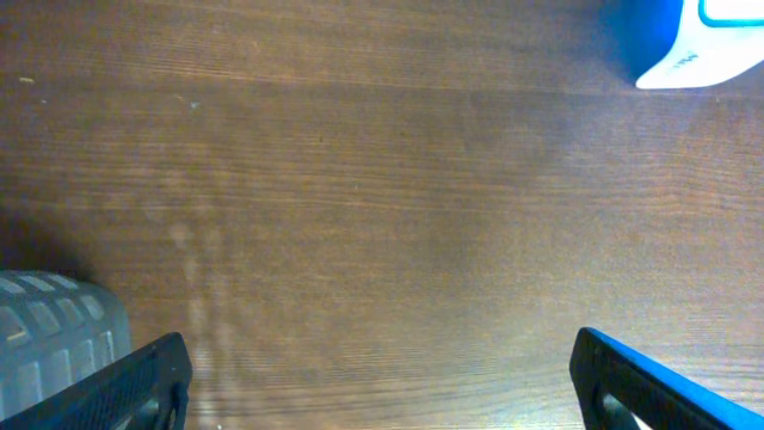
Compared with the fingertips, the white barcode scanner sits off to the side by 25.3 centimeters right.
In end-effector coordinates, the vertical delta from the gripper's pointing axis to the white barcode scanner is 5.8 centimeters up.
